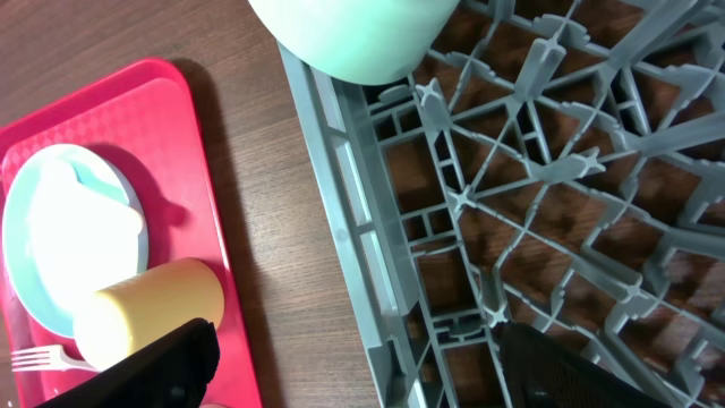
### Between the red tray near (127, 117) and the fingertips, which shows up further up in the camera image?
In the camera image, the red tray near (127, 117) appears further up.

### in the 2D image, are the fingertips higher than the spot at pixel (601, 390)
Yes.

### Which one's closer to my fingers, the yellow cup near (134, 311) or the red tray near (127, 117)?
Looking at the yellow cup near (134, 311) and the red tray near (127, 117), the one closer to the robot's fingers is the yellow cup.

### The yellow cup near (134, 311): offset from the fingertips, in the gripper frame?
Using the gripper's own axes, the move from the fingertips to the yellow cup near (134, 311) is 152 mm to the left, 97 mm down and 121 mm forward.

